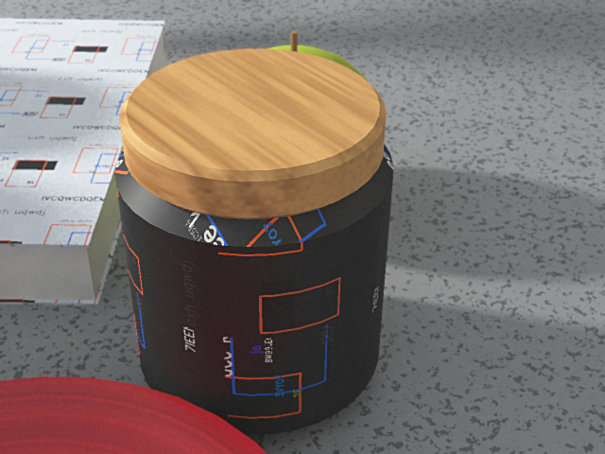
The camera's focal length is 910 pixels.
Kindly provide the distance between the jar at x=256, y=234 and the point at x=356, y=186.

approximately 3.0 cm

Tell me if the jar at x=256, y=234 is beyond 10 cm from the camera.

yes

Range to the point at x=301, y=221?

approximately 23.7 cm

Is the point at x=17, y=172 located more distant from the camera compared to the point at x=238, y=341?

yes

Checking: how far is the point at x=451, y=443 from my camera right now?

approximately 28.2 cm

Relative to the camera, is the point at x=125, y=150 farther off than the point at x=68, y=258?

no

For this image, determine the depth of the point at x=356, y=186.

approximately 24.3 cm

